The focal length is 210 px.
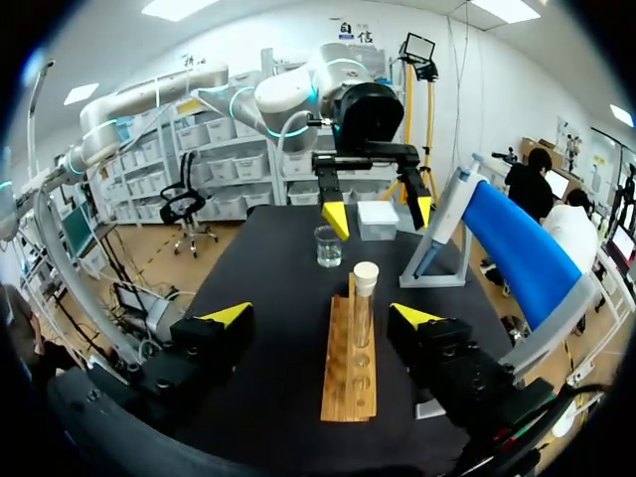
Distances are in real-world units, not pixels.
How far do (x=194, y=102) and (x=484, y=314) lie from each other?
2565 mm

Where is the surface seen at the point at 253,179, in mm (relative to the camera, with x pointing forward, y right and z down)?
(1910, -656, -509)

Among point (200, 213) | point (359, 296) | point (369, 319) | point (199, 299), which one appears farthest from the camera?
point (200, 213)

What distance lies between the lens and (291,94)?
288mm

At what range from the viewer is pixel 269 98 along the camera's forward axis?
287 millimetres

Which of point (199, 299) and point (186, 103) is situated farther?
point (186, 103)

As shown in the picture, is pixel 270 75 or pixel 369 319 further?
pixel 270 75

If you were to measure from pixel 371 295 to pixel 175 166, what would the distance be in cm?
273.9

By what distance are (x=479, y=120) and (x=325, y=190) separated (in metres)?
2.845

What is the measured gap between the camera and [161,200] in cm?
228.4

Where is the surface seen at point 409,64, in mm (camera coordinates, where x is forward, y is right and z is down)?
(1166, 705, -1346)

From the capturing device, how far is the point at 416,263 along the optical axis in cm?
39.3

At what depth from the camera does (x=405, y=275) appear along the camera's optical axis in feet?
1.368

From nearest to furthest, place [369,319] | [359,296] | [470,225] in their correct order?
[359,296] → [369,319] → [470,225]

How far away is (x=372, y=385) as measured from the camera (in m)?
0.189

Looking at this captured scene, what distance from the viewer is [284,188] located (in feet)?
6.670

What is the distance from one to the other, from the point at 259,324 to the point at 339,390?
198 millimetres

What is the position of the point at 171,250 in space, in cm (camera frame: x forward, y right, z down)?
(188.0, -166.3, 20.8)

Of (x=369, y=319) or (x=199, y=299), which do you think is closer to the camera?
(x=369, y=319)

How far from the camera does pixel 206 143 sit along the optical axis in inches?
71.77

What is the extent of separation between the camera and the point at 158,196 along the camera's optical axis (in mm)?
2401

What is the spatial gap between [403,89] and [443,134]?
0.937m

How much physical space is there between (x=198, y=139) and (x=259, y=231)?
1749mm
